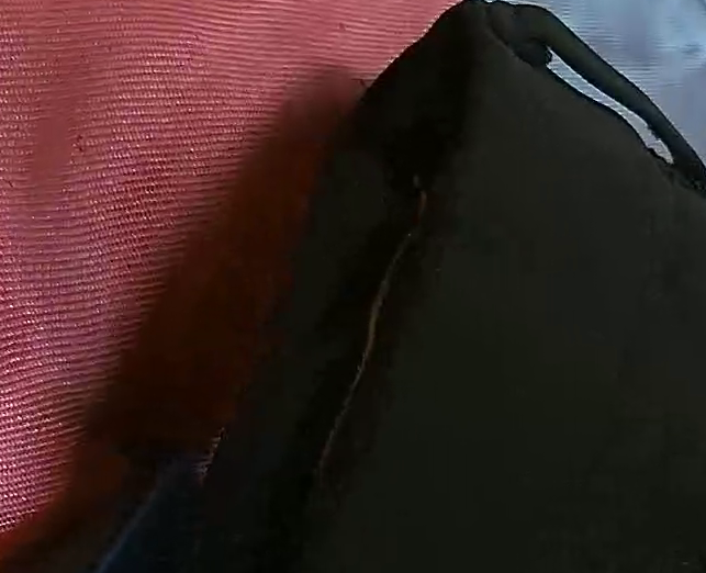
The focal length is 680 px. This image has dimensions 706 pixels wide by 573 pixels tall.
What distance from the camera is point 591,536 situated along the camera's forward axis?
0.079 m

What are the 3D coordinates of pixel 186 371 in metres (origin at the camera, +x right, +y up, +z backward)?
(-0.024, -0.012, -0.095)

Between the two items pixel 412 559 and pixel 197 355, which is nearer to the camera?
pixel 412 559

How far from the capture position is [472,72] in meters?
0.082

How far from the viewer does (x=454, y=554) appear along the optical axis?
0.072 metres

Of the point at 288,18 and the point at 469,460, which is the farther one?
the point at 288,18

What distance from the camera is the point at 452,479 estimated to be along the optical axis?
0.072 m

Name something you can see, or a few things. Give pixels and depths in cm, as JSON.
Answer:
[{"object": "pants", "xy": [515, 444], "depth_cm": 7.6}]

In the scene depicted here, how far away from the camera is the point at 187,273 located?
0.096 m

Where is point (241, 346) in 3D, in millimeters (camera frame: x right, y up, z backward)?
(-17, -9, -100)

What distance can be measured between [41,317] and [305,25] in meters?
0.065

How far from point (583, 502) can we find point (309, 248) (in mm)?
49

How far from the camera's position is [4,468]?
0.079 m

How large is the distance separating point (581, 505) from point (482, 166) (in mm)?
44

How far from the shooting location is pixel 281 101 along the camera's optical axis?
0.107m

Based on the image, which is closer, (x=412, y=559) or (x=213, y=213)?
(x=412, y=559)

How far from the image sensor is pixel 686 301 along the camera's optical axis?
0.288 feet
